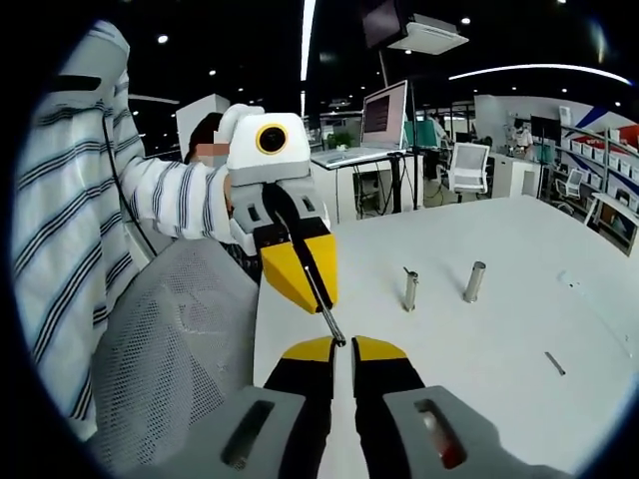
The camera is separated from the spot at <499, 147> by 364.7 centimeters.
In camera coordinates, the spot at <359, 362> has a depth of 8.5 centimeters.
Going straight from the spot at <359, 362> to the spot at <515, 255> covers 46.6 centimeters.
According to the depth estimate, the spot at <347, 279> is 36.7 centimeters from the camera.
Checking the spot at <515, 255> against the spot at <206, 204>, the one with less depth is the spot at <206, 204>.
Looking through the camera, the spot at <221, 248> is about 33.7 centimeters away.
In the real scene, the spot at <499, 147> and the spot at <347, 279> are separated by 581.6 centimeters, point to point.
